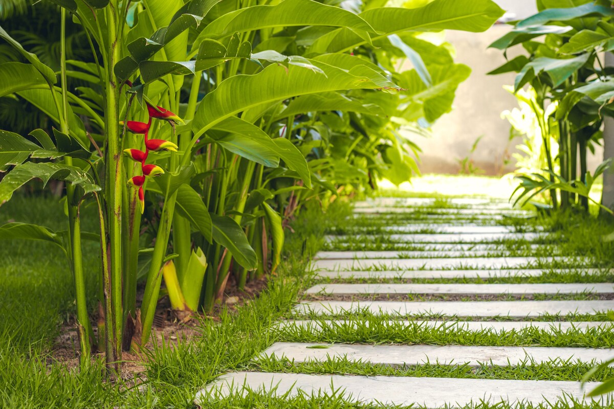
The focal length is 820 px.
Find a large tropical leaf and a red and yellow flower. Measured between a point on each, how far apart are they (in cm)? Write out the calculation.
Large tropical leaf: at (271, 90), depth ~ 231.0 cm
Red and yellow flower: at (148, 148), depth ~ 222.2 cm
Offset across the image ~ 37.0 cm
Depth offset = 231.0 - 222.2 = 8.8 cm
Total distance = sqrt(offset across the image**2 + depth offset**2) = sqrt(37.0**2 + 8.8**2) = 38.0 cm
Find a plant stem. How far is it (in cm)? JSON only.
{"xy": [73, 211], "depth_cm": 231.9}
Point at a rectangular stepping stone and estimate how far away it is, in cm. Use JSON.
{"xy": [445, 273], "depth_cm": 348.1}
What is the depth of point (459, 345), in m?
2.512
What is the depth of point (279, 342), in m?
2.595
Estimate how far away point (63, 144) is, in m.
2.145
